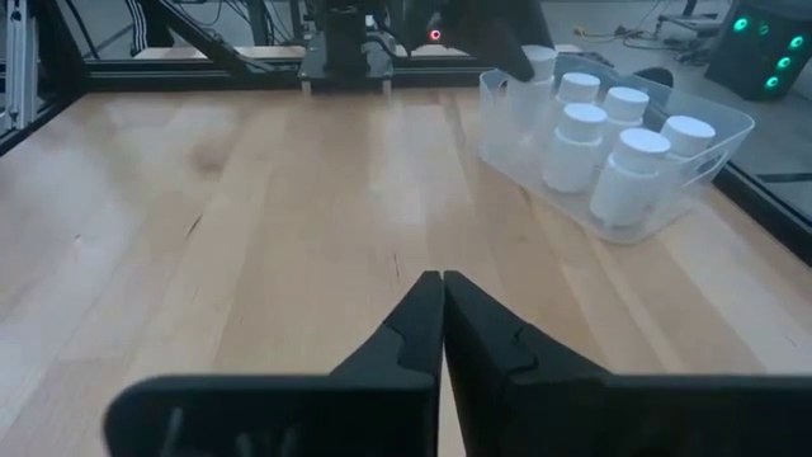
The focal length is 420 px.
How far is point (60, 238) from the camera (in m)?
0.330
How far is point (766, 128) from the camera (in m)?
2.516
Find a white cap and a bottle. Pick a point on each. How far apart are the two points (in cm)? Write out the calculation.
White cap: at (627, 100), depth ≈ 36.7 cm
Bottle: at (567, 170), depth ≈ 36.3 cm
Offset across the image ≈ 8.3 cm
Depth offset = 36.7 - 36.3 = 0.4 cm
Distance = √(offset across the image² + depth offset²) = √(8.3² + 0.4²) = 8.3 cm
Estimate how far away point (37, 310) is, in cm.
27.4
